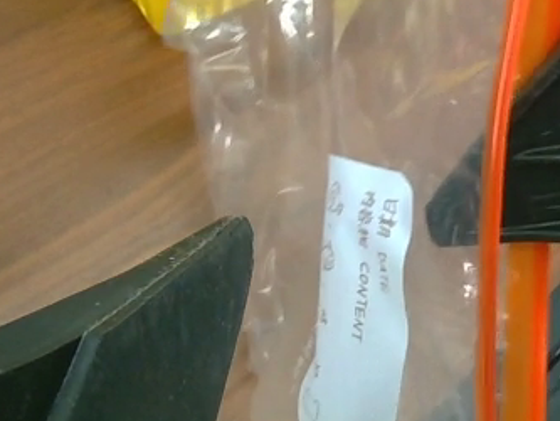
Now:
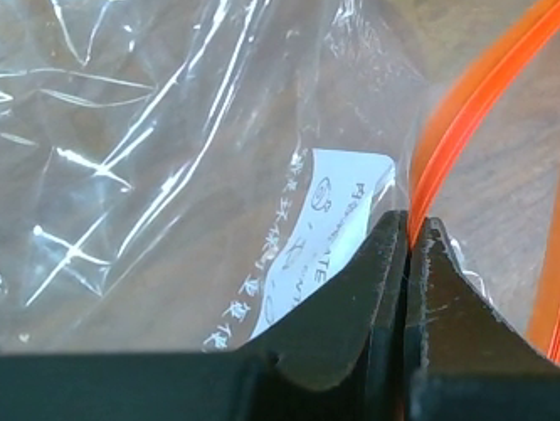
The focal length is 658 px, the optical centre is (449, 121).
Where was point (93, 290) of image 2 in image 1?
hidden
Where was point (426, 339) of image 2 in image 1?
on the gripper
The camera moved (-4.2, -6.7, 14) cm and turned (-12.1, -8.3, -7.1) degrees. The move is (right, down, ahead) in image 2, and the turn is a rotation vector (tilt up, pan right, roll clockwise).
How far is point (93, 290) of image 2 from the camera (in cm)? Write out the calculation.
Same point in image 1: hidden, so can't triangulate
Depth by eye ≈ 27.3 cm
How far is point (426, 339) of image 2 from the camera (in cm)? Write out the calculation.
Same point in image 1: it moves with the camera, so can't triangulate
Depth by eye ≈ 8.3 cm
